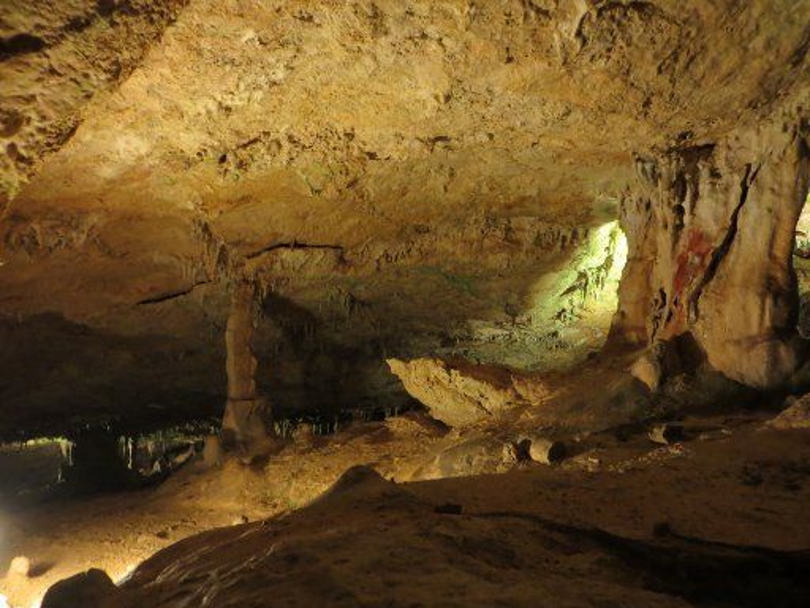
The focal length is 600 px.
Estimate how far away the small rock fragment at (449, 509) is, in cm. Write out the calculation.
Edge pixels: (433, 508), (462, 508)
Physical size: about 13.7 cm
Size in the image = 462 - 433 = 29 px
Depth = focal length * physical size / size in the image = 600 * 13.7 / 29 = 283.4 cm
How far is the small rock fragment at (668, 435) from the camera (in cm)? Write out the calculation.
Edge pixels: (648, 433), (683, 433)
Physical size: about 28.4 cm
Size in the image = 683 - 648 = 35 px
Depth = focal length * physical size / size in the image = 600 * 28.4 / 35 = 486.9 cm
